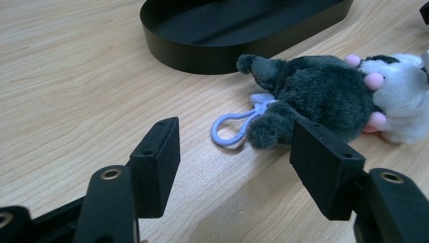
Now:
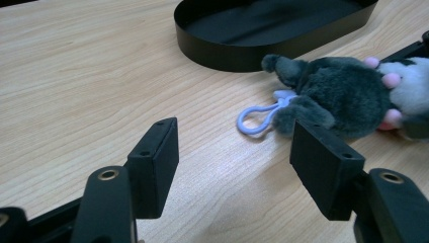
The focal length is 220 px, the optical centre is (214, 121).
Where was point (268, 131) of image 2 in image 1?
[245, 140]
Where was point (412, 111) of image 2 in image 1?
[396, 114]
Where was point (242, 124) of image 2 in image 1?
[216, 134]
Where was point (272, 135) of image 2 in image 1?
[249, 146]
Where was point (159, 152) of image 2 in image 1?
on the gripper
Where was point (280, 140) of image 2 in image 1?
[258, 151]
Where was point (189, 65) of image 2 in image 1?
[160, 68]
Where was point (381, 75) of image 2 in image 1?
[363, 75]
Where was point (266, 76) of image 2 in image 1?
[243, 77]
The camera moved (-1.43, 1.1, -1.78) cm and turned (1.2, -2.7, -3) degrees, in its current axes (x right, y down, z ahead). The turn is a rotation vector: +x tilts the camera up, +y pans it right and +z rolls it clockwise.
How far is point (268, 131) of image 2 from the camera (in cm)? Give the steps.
Match in image 1: (245, 140)
Lens distortion: small
Corrected for the turn = (245, 140) rotated by (-1.2, 2.7, 3) degrees = (255, 147)
Parallax in y = 147 - 131 = 16 px
Pixels from centre = 147 - 121 = 26 px
Depth = (focal length · move down - pixels from centre · move ahead) / parallax = (220 · 1.1 - 26 · (-1.78)) / 16 = (242 - (-46.28)) / 16 = 288.28 / 16 = 18.0 cm
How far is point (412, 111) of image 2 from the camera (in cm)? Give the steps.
Match in image 1: (396, 114)
Lens distortion: small
Corrected for the turn = (396, 114) rotated by (-1.2, 2.7, 3) degrees = (414, 129)
Parallax in y = 129 - 111 = 18 px
Pixels from centre = 129 - 121 = 8 px
Depth = (focal length · move down - pixels from centre · move ahead) / parallax = (220 · 1.1 - 8 · (-1.78)) / 18 = (242 - (-14.24)) / 18 = 256.24 / 18 = 14.2 cm
